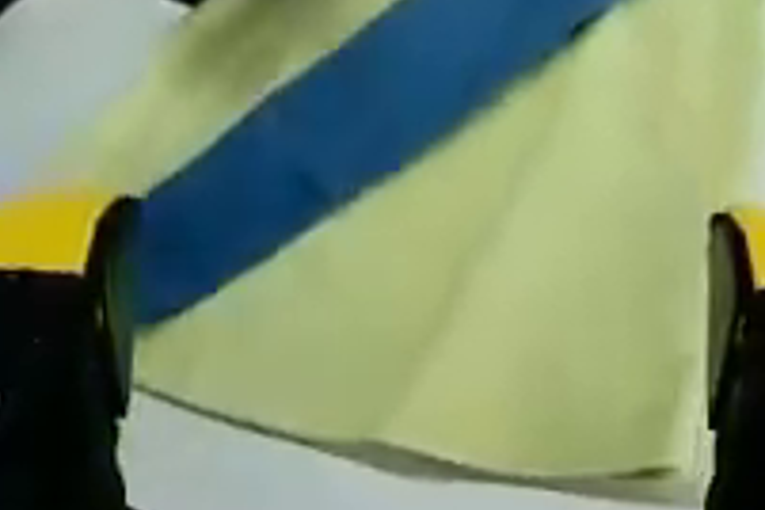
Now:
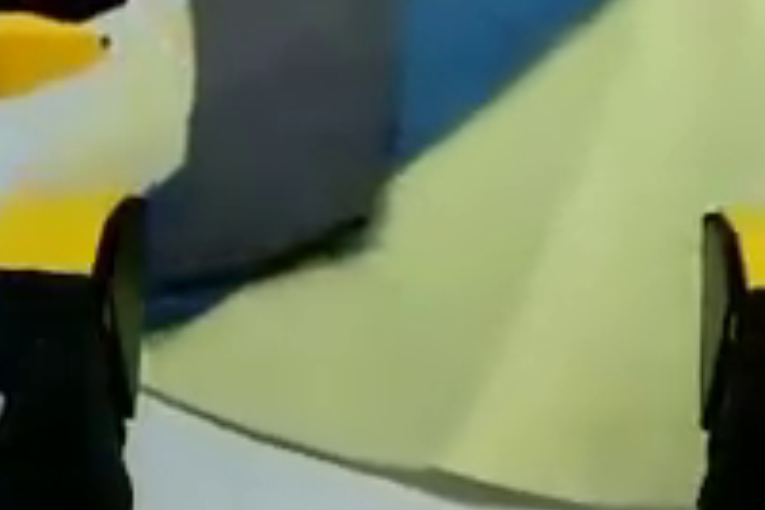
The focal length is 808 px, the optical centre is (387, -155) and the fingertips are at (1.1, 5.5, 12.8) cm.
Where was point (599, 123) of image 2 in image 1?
[541, 163]
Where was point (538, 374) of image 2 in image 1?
[475, 367]
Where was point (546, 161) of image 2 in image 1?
[492, 193]
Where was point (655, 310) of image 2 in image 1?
[585, 321]
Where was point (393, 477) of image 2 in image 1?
[333, 451]
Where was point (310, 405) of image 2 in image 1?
[260, 388]
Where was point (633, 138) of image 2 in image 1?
[570, 179]
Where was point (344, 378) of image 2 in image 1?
[294, 367]
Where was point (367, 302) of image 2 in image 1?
[320, 306]
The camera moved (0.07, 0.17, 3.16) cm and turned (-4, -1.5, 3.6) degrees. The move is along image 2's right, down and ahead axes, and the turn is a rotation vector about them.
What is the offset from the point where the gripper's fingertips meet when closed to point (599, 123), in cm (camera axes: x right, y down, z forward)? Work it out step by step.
Same point in image 1: (541, 163)
Lens distortion: too large to triangulate
Depth by eye ≈ 20.3 cm
Right of the camera ≈ 5.7 cm
Down from the camera ≈ 7.5 cm
From the fingertips = (right, down, depth) - fingertips = (5.7, 7.5, 20.3) - (1.1, 5.5, 12.8) = (4.6, 2.0, 7.5) cm
Would the fingertips close on that exact spot? no
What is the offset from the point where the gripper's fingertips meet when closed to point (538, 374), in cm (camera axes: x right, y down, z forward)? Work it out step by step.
Same point in image 1: (475, 367)
Lens distortion: significant, but it mostly cancels in the depth
Without the rotation = (475, 367) rotated by (4, 1.5, -3.6) degrees = (522, 285)
Parallax in y = 285 - 374 = -89 px
Pixels from centre = 285 - (-155) = 440 px
Depth = (focal length · move down - pixels from centre · move ahead) / parallax = (808 · 0.17 - 440 · 3.16) / (-89) = (137.36 - 1390.4) / (-89) = -1253.04 / (-89) = 14.1 cm
Right of the camera ≈ 3.1 cm
Down from the camera ≈ 11.1 cm
From the fingertips = (right, down, depth) - fingertips = (3.1, 11.1, 14.1) - (1.1, 5.5, 12.8) = (2.0, 5.6, 1.3) cm
Would the fingertips close on that exact spot? no
